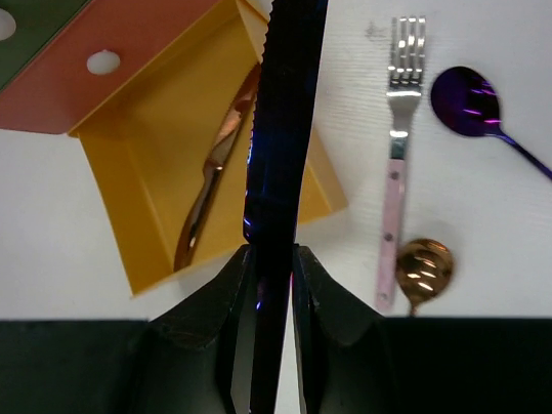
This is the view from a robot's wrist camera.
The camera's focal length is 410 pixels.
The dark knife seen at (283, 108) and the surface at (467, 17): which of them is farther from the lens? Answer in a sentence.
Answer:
The more distant is the surface at (467, 17).
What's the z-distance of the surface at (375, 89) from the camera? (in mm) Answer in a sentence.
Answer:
It's roughly 308 mm from the lens.
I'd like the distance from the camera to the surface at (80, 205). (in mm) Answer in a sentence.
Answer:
The depth is 435 mm.
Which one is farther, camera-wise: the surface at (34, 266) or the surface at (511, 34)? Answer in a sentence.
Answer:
The surface at (34, 266) is the farther one.
